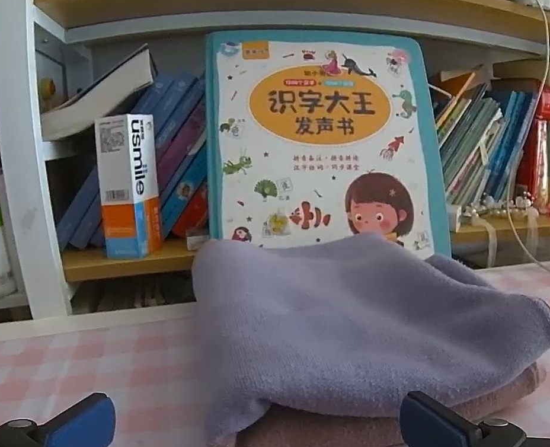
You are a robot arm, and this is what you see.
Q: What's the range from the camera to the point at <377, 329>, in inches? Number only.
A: 8.6
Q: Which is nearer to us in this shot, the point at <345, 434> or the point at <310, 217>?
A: point at <345, 434>
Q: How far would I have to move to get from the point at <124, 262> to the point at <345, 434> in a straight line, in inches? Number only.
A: 11.9
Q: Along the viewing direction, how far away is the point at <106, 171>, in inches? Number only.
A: 16.3
